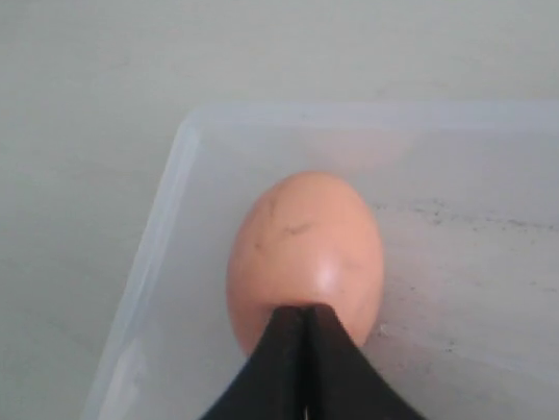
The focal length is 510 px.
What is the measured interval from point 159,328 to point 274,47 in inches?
4.73

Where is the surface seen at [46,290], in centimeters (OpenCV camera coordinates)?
(-10.6, 3.7, 24.1)

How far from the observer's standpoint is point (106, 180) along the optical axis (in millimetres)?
242

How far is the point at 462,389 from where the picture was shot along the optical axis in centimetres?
13.4

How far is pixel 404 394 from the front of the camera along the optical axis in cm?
14.1

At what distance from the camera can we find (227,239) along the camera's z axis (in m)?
0.19

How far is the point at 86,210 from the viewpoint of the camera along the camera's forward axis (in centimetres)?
24.3

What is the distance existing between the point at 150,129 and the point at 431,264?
0.15 metres

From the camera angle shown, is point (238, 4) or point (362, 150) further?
point (238, 4)

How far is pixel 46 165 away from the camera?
10.72 inches

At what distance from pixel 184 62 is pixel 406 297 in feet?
0.50

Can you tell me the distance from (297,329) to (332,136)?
94 millimetres

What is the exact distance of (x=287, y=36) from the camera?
0.681ft

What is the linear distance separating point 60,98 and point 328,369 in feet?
0.82

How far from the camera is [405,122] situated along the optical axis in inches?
6.57

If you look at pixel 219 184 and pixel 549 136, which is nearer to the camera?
pixel 549 136

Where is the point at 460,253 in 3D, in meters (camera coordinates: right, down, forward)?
(0.051, 0.012, 0.144)

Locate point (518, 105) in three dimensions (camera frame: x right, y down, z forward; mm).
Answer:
(70, -30, 148)

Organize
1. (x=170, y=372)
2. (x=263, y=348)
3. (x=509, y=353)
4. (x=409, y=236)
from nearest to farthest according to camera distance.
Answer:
(x=263, y=348), (x=509, y=353), (x=409, y=236), (x=170, y=372)

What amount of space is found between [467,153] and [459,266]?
34 millimetres

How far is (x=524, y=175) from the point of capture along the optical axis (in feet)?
0.46

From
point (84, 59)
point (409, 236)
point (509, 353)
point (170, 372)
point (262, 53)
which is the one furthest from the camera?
point (84, 59)
